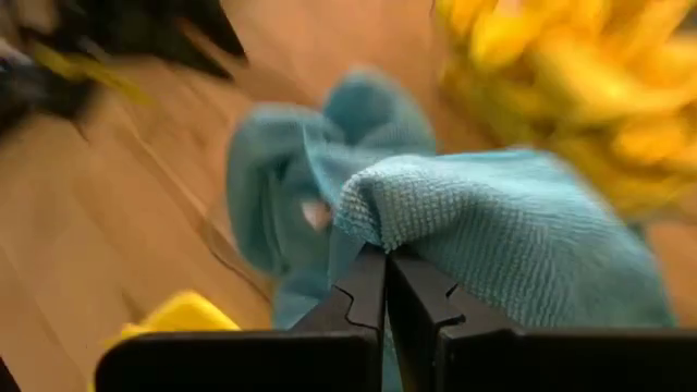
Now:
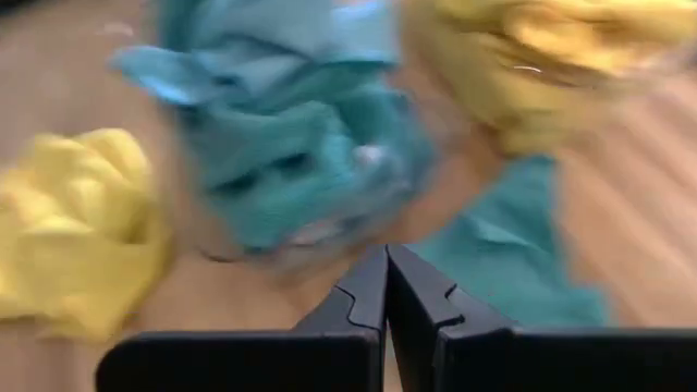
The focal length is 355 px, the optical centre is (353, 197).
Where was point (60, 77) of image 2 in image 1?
[87, 235]
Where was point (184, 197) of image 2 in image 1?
hidden
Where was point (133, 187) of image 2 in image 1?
hidden
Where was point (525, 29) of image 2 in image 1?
[625, 141]
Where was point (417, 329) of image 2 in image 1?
on the gripper
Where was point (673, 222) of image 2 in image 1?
out of view
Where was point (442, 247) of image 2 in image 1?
hidden
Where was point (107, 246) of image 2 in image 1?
out of view
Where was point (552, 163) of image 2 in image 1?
[638, 229]
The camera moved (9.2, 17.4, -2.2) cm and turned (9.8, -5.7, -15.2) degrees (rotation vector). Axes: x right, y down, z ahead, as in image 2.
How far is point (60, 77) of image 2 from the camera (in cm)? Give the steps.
Same point in image 1: (87, 235)
Lens distortion: small
Corrected for the turn = (87, 235) rotated by (-9.8, 5.7, 15.2) degrees = (126, 229)
Parallax in y = 229 - 77 = 152 px
Pixels from centre = 229 - 197 = 32 px
Depth = (focal length · move down - pixels from centre · move ahead) / parallax = (355 · 17.4 - 32 · (-2.2)) / 152 = (6177 - (-70.4)) / 152 = 6247.4 / 152 = 41.1 cm
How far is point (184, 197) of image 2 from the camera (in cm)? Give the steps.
Same point in image 1: hidden, so can't triangulate
Depth ≈ 32.5 cm
